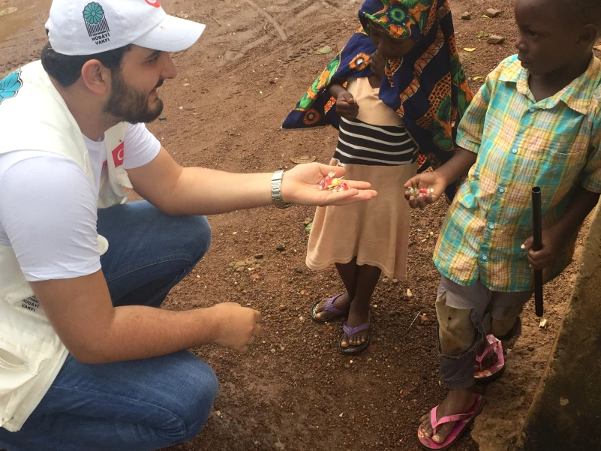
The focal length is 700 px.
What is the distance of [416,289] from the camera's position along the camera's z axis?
10.7 feet

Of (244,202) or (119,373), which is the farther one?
(244,202)

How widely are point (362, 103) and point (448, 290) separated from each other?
0.72m

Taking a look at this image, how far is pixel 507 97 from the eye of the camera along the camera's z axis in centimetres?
214

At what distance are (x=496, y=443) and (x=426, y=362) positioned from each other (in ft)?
1.71

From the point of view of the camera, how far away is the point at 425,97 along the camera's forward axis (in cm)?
240

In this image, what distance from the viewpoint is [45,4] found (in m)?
6.03

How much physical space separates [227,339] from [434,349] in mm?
1014

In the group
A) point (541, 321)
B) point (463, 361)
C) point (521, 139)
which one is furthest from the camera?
point (541, 321)

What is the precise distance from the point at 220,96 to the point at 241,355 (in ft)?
7.84

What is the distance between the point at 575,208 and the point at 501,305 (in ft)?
1.52

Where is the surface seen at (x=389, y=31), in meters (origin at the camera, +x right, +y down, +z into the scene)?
(0.29, -0.63, 2.26)

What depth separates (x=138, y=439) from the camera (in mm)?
2331

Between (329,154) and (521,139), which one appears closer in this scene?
(521,139)

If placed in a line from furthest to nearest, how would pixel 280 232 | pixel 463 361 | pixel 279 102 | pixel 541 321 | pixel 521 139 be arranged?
pixel 279 102, pixel 280 232, pixel 541 321, pixel 463 361, pixel 521 139

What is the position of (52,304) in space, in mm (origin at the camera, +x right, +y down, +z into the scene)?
(-725, 229, 2039)

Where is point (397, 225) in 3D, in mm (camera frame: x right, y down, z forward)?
(370, -1, 2706)

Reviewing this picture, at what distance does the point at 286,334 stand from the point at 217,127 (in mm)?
1913

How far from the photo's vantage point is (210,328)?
2314 mm

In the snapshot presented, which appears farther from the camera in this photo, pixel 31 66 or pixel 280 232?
pixel 280 232

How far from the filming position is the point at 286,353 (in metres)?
3.03

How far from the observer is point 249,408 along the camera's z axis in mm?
2811

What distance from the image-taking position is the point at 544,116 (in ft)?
6.70
